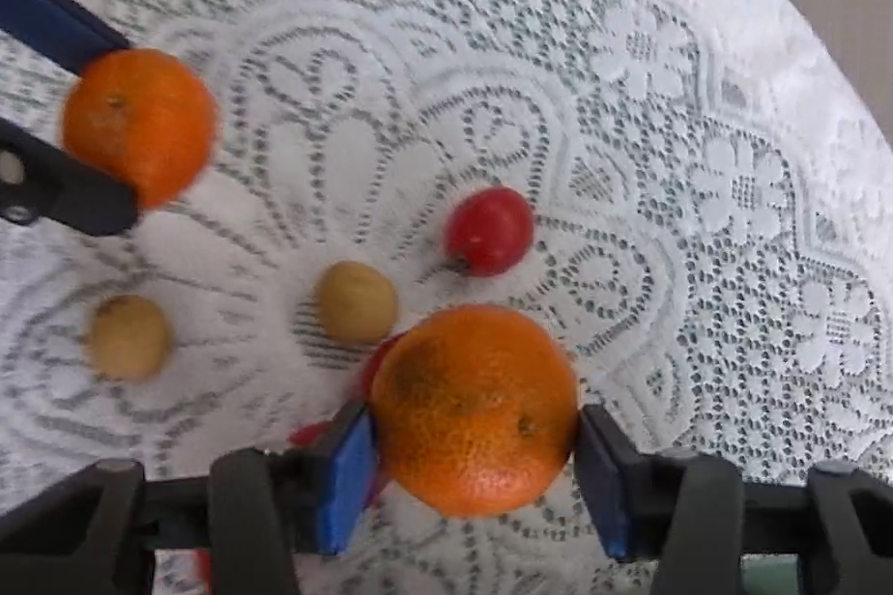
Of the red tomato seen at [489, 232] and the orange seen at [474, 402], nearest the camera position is the orange.
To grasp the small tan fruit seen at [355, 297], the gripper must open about 0.026 m.
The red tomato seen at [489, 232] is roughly 0.027 m across.
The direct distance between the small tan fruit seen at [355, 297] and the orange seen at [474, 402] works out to 0.097 m.
